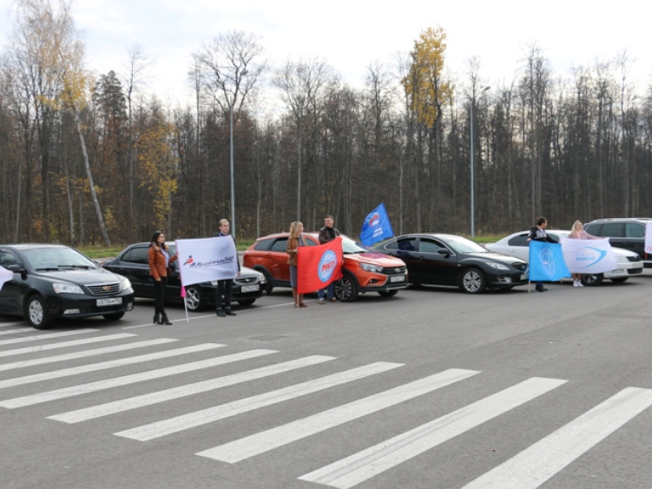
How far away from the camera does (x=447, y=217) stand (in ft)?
192

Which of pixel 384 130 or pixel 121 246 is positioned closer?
pixel 121 246

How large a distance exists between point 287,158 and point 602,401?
53988 mm

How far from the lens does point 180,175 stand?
57384 mm

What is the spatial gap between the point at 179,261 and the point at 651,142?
70316 millimetres

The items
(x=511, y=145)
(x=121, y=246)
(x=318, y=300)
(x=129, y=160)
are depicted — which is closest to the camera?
(x=318, y=300)

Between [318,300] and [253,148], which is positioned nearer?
[318,300]

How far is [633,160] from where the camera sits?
70647 mm

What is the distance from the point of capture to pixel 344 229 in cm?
6159

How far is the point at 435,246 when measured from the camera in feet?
60.7

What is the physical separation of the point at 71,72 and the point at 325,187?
2577 centimetres

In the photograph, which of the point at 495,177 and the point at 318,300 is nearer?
the point at 318,300

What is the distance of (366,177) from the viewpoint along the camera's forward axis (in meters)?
58.9

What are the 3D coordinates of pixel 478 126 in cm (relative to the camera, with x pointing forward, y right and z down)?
(6317, 1438, -1111)

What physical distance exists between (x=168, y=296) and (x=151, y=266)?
8.14ft

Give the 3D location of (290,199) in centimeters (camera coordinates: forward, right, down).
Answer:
(6045, -320, -406)

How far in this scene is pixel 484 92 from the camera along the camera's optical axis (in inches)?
2408

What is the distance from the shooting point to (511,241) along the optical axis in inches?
802

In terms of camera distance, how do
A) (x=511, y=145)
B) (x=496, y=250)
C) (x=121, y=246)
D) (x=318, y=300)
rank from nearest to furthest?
1. (x=318, y=300)
2. (x=496, y=250)
3. (x=121, y=246)
4. (x=511, y=145)

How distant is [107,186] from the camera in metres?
55.8

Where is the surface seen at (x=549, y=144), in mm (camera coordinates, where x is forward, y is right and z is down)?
(67054, 22294, -9978)

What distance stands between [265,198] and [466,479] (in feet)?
187

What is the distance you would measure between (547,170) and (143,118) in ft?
133
